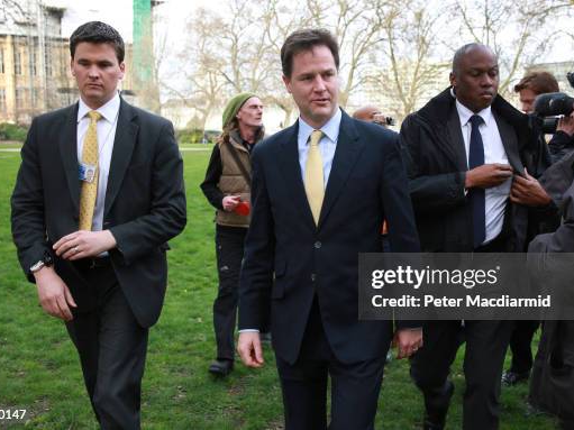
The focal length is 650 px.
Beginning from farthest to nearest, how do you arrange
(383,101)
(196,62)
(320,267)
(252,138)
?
(196,62) > (383,101) > (252,138) > (320,267)

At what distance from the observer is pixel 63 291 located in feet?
10.8

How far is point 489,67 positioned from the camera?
3.88 metres

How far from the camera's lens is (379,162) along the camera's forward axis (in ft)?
9.72

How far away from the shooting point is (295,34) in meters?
3.05

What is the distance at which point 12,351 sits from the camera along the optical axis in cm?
626

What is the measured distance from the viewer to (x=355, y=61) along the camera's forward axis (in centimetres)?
4381

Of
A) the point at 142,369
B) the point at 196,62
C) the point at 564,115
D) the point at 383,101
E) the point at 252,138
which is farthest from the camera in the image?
the point at 196,62

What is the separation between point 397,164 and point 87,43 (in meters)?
1.77

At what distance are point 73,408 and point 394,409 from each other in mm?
2411

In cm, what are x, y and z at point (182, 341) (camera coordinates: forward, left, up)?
(665, 106, -129)

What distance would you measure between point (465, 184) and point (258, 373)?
2827 millimetres

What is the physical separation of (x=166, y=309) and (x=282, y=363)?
492 cm

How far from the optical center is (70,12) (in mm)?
52230

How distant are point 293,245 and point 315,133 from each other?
53cm

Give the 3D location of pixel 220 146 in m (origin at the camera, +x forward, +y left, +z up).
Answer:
(6.03, 0.61, 0.63)

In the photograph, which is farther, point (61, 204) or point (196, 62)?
point (196, 62)

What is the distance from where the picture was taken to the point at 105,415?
10.9ft

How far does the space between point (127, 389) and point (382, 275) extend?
146 centimetres

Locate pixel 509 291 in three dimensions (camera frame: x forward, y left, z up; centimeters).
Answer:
(386, -133, -46)

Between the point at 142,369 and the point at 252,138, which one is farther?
the point at 252,138

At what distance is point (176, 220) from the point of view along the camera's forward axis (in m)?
3.58
